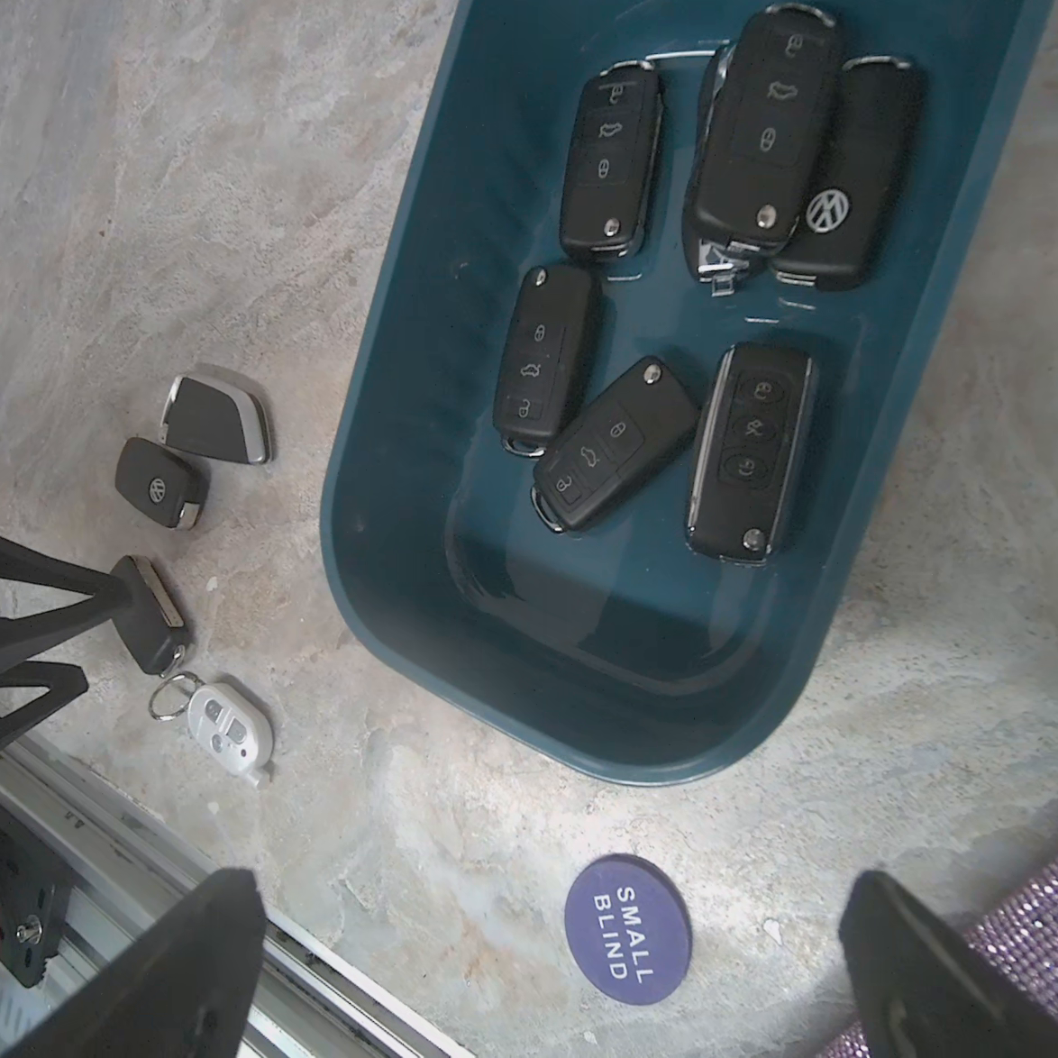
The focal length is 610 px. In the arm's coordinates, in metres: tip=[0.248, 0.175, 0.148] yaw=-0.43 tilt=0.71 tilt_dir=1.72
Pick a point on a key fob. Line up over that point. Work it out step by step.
Key fob: at (634, 424)
Spot straight below the gripper: (666, 779)
Error right in the image ≈ -0.022 m
Error up in the image ≈ 0.104 m
Image right, in the arm's axes = (cos(yaw), sin(yaw)) = (cos(-0.43), sin(-0.43)) = (0.909, -0.417)
Image up, in the arm's axes = (-sin(yaw), cos(yaw)) = (0.417, 0.909)
Move = error right · image right + error up · image up = -0.022 · (0.909, -0.417) + 0.104 · (0.417, 0.909) = (0.023, 0.104) m
New position = tip + move = (0.248, 0.175) + (0.023, 0.104) = (0.271, 0.279) m
Distance to move = √(0.023² + 0.104²) = 0.107 m
Lined up to begin with (within 0.02 m)? 0.107 ≥ 0.02, so no
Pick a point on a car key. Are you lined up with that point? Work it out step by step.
Car key: at (550, 342)
Spot straight below the gripper: (666, 779)
Error right in the image ≈ -0.055 m
Error up in the image ≈ 0.137 m
Image right, in the arm's axes = (cos(yaw), sin(yaw)) = (cos(-0.43), sin(-0.43)) = (0.909, -0.417)
Image up, in the arm's axes = (-sin(yaw), cos(yaw)) = (0.417, 0.909)
Move = error right · image right + error up · image up = -0.055 · (0.909, -0.417) + 0.137 · (0.417, 0.909) = (0.007, 0.147) m
New position = tip + move = (0.248, 0.175) + (0.007, 0.147) = (0.255, 0.322) m
Distance to move = √(0.007² + 0.147²) = 0.147 m
Lined up (within 0.02 m)? 0.147 ≥ 0.02, so no
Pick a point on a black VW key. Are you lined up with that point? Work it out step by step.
Black VW key: at (880, 95)
Spot straight below the gripper: (666, 779)
Error right in the image ≈ 0.061 m
Error up in the image ≈ 0.194 m
Image right, in the arm's axes = (cos(yaw), sin(yaw)) = (cos(-0.43), sin(-0.43)) = (0.909, -0.417)
Image up, in the arm's axes = (-sin(yaw), cos(yaw)) = (0.417, 0.909)
Move = error right · image right + error up · image up = 0.061 · (0.909, -0.417) + 0.194 · (0.417, 0.909) = (0.136, 0.151) m
New position = tip + move = (0.248, 0.175) + (0.136, 0.151) = (0.384, 0.326) m
Distance to move = √(0.136² + 0.151²) = 0.203 m
Lined up (within 0.02 m)? 0.203 ≥ 0.02, so no
